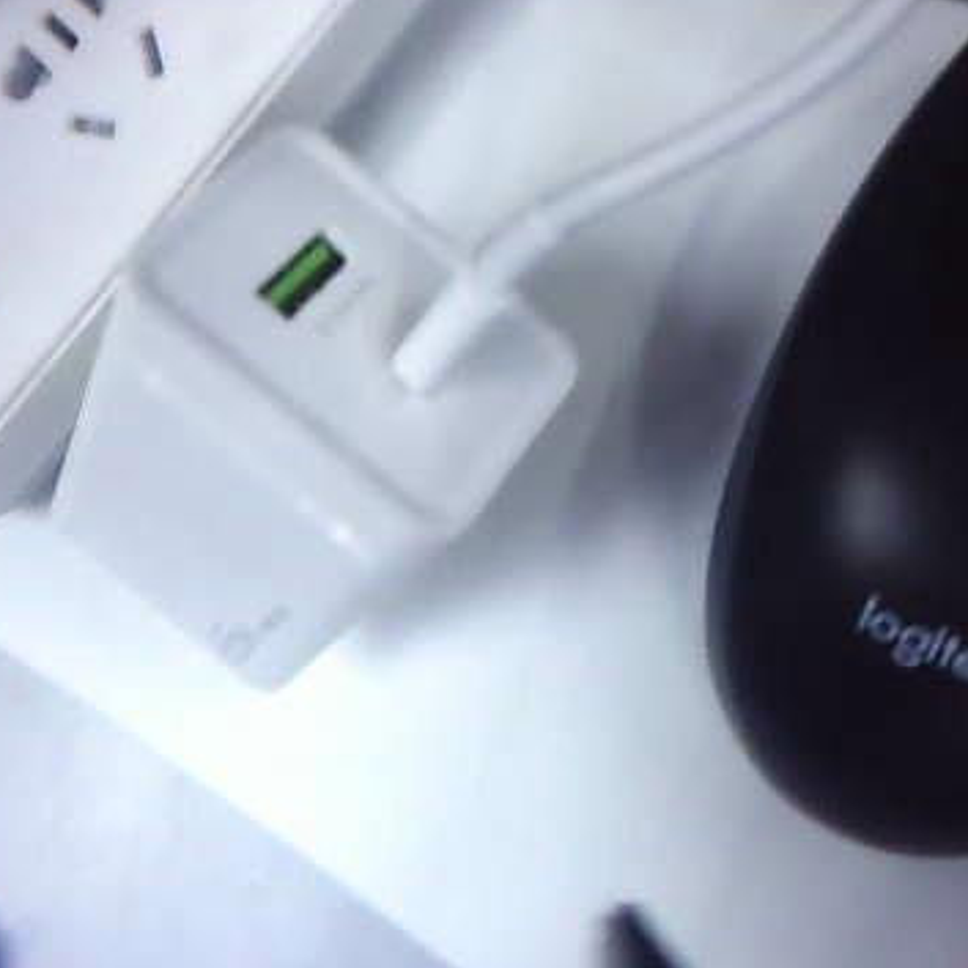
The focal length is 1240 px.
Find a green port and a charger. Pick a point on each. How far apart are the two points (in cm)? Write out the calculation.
Green port: pixel (313, 261), depth ~ 13.6 cm
Charger: pixel (259, 475), depth ~ 13.1 cm
Gap across the image ~ 2.4 cm
Depth gap = 13.6 - 13.1 = 0.5 cm
Distance = sqrt(gap across the image**2 + depth gap**2) = sqrt(2.4**2 + 0.5**2) = 2.5 cm
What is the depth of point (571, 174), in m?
0.195
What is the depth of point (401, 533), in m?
0.128
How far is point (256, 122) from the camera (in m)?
0.180
